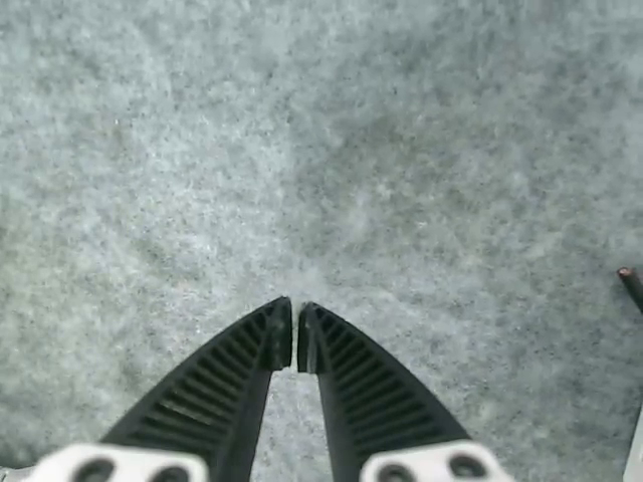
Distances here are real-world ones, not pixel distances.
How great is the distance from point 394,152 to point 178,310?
0.087m

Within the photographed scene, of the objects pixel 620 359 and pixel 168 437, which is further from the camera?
pixel 620 359

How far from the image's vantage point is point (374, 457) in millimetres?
78

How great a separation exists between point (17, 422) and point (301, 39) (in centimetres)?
16.4

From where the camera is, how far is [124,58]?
135 millimetres

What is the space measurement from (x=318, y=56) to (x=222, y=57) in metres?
0.028

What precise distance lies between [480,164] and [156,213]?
0.101 m

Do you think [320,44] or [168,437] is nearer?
[168,437]

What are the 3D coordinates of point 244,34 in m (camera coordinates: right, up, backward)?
(-0.025, 0.060, -0.131)

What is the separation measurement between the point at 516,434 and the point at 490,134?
101 mm

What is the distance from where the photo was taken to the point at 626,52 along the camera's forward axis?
0.128 meters

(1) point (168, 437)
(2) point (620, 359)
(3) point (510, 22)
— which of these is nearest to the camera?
(1) point (168, 437)

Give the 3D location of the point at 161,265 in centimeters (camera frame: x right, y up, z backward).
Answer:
(-5.5, -0.8, -14.7)

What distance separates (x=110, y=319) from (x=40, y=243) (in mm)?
33

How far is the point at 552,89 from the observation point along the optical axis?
0.131m

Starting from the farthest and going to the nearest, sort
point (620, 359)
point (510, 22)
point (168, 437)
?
point (620, 359) > point (510, 22) > point (168, 437)

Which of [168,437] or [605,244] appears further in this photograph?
[605,244]

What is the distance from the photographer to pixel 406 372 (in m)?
0.100

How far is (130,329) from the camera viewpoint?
15.2 centimetres

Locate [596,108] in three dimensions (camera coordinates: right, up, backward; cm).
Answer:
(7.6, 3.8, -13.1)

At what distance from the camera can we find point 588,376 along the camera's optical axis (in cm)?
14.9

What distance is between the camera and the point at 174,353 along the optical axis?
0.154 meters

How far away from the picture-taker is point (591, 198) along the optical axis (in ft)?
0.448
